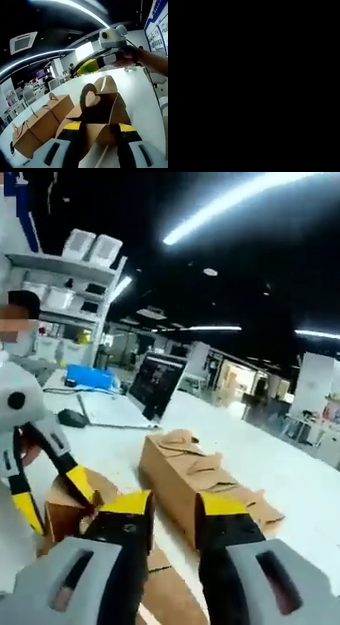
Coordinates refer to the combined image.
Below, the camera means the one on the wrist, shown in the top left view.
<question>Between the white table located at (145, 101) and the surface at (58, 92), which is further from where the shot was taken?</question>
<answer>the surface at (58, 92)</answer>
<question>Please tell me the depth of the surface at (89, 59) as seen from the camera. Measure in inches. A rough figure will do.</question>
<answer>8 inches</answer>
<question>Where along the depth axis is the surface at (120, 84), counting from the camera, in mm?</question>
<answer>402 millimetres</answer>
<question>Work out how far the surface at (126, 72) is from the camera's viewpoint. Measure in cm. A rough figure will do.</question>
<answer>62 centimetres</answer>
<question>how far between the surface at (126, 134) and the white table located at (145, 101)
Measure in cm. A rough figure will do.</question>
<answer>20 centimetres</answer>
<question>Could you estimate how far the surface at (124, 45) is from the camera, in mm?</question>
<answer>173 millimetres</answer>
